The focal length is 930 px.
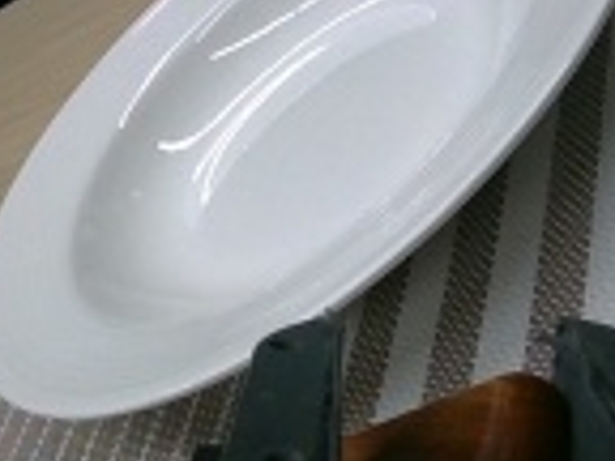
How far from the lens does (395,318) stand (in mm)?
211

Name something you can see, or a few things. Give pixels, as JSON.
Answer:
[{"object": "wooden-handled steel fork", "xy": [433, 458]}]

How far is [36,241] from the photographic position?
0.285 m

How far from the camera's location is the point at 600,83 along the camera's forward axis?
219mm

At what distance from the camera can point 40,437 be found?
0.277 m

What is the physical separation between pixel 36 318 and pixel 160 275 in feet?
0.123

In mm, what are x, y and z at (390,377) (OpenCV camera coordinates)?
(18, 32, 199)

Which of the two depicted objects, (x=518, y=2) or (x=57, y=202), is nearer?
(x=518, y=2)

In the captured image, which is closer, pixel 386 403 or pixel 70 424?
pixel 386 403

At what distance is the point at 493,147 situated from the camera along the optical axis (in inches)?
6.54

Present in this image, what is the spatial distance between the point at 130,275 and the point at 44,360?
4.6cm

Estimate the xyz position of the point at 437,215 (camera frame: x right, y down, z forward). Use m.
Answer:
(0.023, -0.002, 0.163)

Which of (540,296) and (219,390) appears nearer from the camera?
(540,296)

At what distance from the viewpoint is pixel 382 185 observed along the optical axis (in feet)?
0.795

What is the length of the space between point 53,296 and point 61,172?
6.2 cm

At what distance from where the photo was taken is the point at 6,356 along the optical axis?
0.240 m

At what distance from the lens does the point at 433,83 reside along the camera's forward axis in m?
0.256

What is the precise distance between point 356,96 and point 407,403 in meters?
0.117
